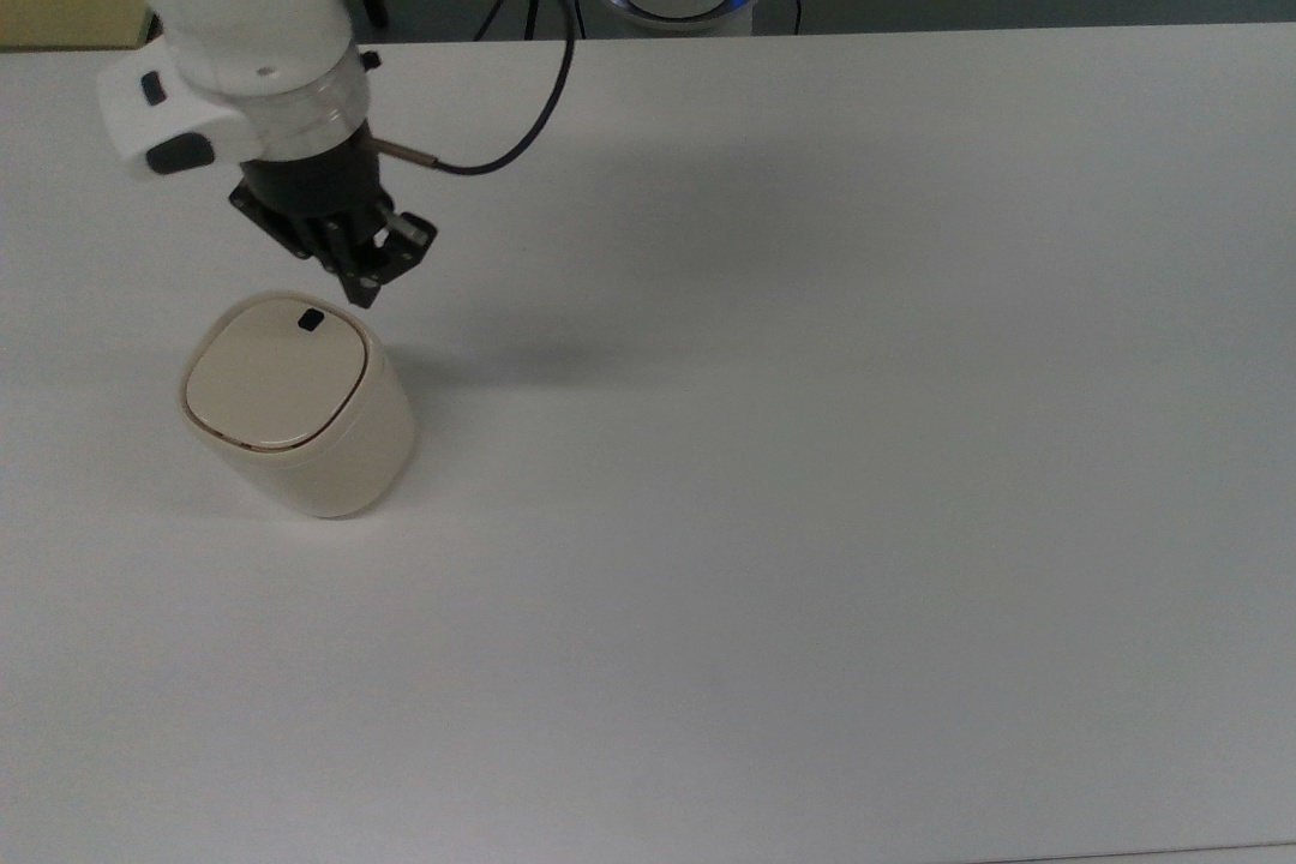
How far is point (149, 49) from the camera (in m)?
0.543
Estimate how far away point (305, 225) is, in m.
0.651
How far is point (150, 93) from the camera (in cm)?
53.3
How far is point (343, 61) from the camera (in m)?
0.539
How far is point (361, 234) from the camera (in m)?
0.653
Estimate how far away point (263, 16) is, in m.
0.483
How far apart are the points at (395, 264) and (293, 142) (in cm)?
12.8
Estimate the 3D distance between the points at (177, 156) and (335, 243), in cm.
12.8
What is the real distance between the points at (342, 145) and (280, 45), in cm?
8.4
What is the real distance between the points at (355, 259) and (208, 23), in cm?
21.4
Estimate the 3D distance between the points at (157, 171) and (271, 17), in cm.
11.4
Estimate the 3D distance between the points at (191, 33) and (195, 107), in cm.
4.7
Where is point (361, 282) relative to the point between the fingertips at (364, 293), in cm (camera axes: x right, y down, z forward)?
0.8, -0.4, -2.6
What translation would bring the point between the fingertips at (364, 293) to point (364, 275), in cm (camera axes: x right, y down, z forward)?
1.4, -0.7, -3.7
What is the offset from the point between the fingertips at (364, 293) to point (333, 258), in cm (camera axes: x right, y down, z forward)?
-0.1, -1.6, -5.2
